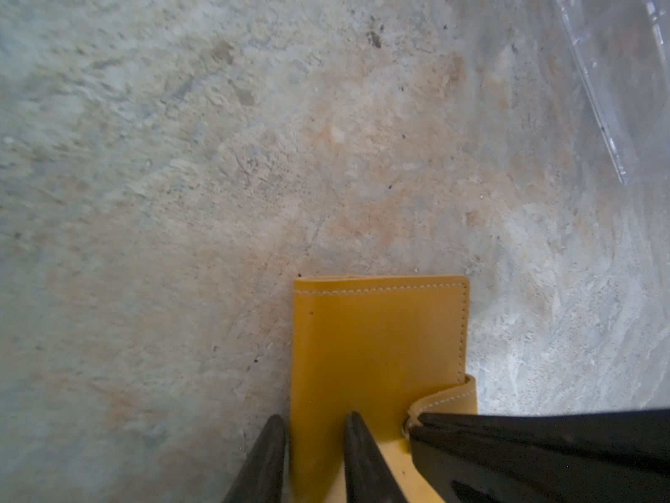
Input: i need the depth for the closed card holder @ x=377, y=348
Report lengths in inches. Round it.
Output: About 4 inches.
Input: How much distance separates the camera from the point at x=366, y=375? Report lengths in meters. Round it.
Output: About 0.09 meters.
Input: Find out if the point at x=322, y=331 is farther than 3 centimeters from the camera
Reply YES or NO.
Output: YES.
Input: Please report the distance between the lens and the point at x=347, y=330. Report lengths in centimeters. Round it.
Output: About 9 centimeters.
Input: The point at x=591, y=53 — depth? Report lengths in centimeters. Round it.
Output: About 18 centimeters.
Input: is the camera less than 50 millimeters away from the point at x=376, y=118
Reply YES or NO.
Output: NO.
